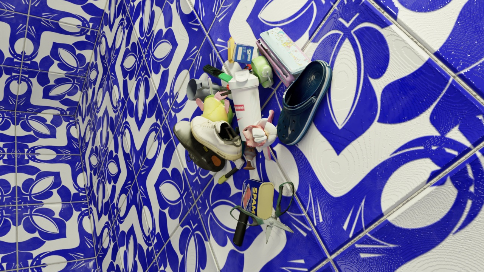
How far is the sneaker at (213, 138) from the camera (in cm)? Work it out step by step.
Opposite edges: (191, 119), (242, 154)
True span parallel to the image plane: about 20.5 cm
Span in the image = sqrt((242 - 191)^2 + (154 - 119)^2) = 62 px
Focal length: about 350 px
Distance from the camera = focal length * true span / span in the image = 350 * 20.5 / 62 = 115.7 cm
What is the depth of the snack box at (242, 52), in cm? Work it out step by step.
Opposite edges: (245, 44), (241, 63)
True span parallel to the image plane: about 6.1 cm
Span in the image = sqrt((245 - 241)^2 + (63 - 44)^2) = 19 px
Distance from the camera = focal length * true span / span in the image = 350 * 6.1 / 19 = 112.4 cm
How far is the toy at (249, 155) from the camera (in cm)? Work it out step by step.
Opposite edges: (245, 141), (246, 169)
True span parallel to the image plane: about 9.3 cm
Span in the image = sqrt((246 - 245)^2 + (169 - 141)^2) = 28 px
Distance from the camera = focal length * true span / span in the image = 350 * 9.3 / 28 = 116.3 cm
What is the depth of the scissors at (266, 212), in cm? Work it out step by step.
Opposite edges: (265, 182), (265, 242)
True span parallel to the image plane: about 18.1 cm
Span in the image = 242 - 182 = 60 px
Distance from the camera = focal length * true span / span in the image = 350 * 18.1 / 60 = 105.6 cm
